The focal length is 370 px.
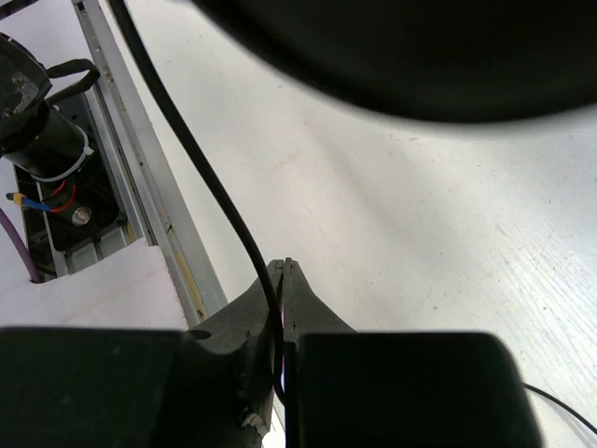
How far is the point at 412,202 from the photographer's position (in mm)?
294

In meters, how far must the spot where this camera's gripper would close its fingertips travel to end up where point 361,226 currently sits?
0.157

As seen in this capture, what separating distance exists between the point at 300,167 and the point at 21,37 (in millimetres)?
442

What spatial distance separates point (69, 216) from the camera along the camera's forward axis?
345 millimetres

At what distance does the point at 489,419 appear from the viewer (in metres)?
0.029

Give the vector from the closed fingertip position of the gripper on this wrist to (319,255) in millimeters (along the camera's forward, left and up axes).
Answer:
(143, -23, -4)

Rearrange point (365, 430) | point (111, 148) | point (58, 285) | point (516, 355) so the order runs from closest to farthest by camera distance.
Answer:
point (365, 430) → point (516, 355) → point (58, 285) → point (111, 148)

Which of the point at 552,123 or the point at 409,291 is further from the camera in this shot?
the point at 552,123

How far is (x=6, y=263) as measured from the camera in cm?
34.6

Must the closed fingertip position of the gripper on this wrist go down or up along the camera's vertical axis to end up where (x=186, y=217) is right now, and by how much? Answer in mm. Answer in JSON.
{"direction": "up", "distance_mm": 27}

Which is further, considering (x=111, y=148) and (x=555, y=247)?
(x=111, y=148)

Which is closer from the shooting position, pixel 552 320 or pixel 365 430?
pixel 365 430

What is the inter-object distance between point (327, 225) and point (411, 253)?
0.069m

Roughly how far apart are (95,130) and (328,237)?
0.932 feet

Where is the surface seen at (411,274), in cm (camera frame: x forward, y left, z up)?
(27.3, -8.5, -3.4)

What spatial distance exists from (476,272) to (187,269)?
0.754 feet

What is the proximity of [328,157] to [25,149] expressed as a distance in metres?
0.261

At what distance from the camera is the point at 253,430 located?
0.232 ft

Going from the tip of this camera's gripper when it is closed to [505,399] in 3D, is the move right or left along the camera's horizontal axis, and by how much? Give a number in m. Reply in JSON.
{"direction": "right", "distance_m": 0.024}

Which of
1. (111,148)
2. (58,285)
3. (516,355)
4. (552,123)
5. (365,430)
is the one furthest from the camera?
(111,148)

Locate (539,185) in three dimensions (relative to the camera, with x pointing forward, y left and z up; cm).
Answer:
(28.0, -18.7, 3.4)

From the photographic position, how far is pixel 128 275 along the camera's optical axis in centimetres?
31.6

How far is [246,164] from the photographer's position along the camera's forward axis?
0.338 metres

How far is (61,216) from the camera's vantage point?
1.138ft

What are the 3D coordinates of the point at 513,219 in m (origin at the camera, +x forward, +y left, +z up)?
(0.274, -0.163, 0.007)

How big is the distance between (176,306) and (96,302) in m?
0.076

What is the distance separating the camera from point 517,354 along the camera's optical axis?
9.49 inches
